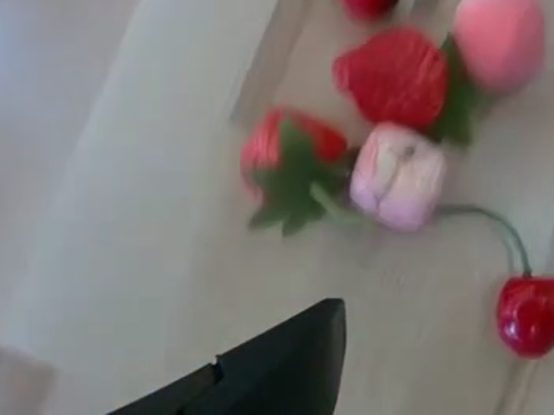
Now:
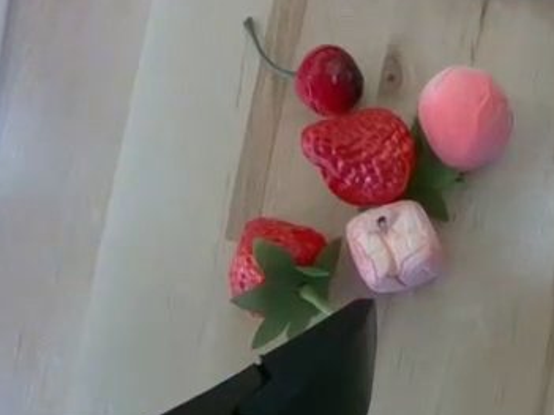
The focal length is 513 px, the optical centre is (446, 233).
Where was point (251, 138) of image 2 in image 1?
[277, 25]
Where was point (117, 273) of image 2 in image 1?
[110, 137]
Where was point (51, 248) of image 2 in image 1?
[43, 98]
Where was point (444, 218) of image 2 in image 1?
[459, 141]
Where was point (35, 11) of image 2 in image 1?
out of view
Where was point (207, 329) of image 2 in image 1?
[195, 210]
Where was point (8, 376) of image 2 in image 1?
out of view
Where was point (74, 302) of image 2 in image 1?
[58, 158]
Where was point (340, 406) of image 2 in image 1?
on the gripper
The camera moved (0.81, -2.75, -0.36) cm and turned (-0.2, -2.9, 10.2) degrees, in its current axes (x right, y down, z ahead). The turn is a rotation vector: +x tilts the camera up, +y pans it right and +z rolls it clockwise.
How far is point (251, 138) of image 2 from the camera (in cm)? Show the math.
Same point in image 1: (277, 25)
Lens distortion: small
With the camera's turn undone = (277, 25) rotated by (0.2, 2.9, -10.2) degrees = (271, 57)
Parallax in y = 57 − 138 = -81 px
Pixels from centre = 57 − 233 = -176 px
Depth = (focal length × move down − pixels from centre × move ahead) / parallax = (513 × (-2.75) − (-176) × (-0.36)) / (-81) = (-1410.75 − 63.36) / (-81) = -1474.11 / (-81) = 18.2 cm
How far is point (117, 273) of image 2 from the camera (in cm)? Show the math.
Same point in image 1: (110, 137)
Lens distortion: small
With the camera's turn undone = (110, 137) rotated by (0.2, 2.9, -10.2) degrees = (134, 195)
Parallax in y = 195 − 273 = -78 px
Pixels from centre = 195 − 233 = -38 px
Depth = (focal length × move down − pixels from centre × move ahead) / parallax = (513 × (-2.75) − (-38) × (-0.36)) / (-78) = (-1410.75 − 13.68) / (-78) = -1424.43 / (-78) = 18.3 cm
